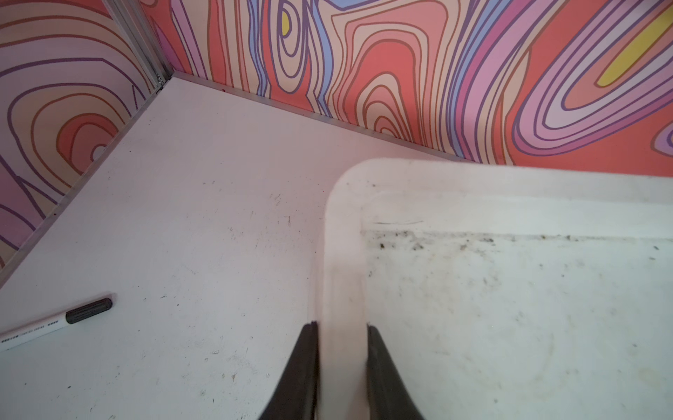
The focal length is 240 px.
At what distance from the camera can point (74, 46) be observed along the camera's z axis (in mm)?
352

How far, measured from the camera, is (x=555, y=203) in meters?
0.103

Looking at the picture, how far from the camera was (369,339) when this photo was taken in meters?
0.082

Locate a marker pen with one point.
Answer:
(55, 325)

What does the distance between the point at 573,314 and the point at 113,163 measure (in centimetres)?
54.7

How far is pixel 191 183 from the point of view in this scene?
377 millimetres

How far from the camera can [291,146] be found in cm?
43.5

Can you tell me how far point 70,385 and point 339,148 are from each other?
0.455m

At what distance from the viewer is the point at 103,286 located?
302 millimetres

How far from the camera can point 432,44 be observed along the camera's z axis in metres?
0.353

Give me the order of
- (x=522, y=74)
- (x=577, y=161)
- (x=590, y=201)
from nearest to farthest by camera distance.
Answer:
(x=590, y=201), (x=522, y=74), (x=577, y=161)

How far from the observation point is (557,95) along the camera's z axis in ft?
1.218

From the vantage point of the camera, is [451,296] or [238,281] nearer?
[451,296]

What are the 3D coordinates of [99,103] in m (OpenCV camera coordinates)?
(-0.413, -0.168, 0.406)

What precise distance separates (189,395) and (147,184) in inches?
11.21

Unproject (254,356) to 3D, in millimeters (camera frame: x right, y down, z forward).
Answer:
(-104, 176, 293)

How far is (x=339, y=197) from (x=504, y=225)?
8.6 centimetres

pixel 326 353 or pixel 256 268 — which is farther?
pixel 256 268
